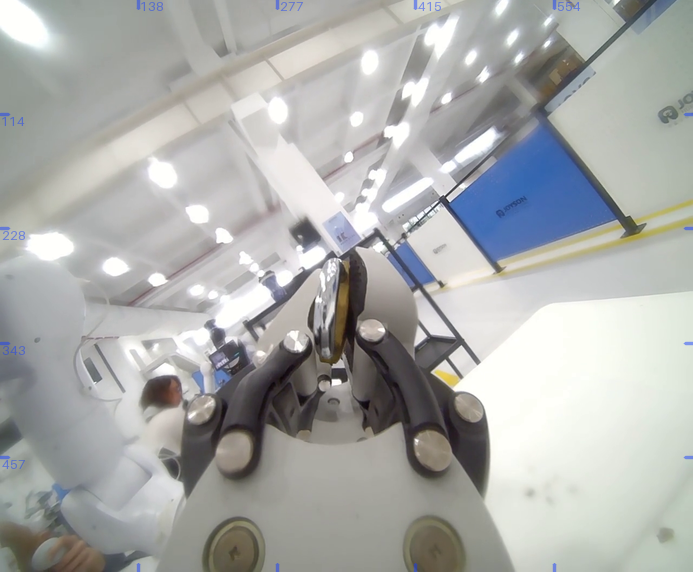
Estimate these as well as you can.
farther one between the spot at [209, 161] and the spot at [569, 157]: spot at [209, 161]
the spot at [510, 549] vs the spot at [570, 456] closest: spot at [510, 549]
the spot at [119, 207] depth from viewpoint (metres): 3.64
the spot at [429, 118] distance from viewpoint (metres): 5.45
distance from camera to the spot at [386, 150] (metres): 5.84
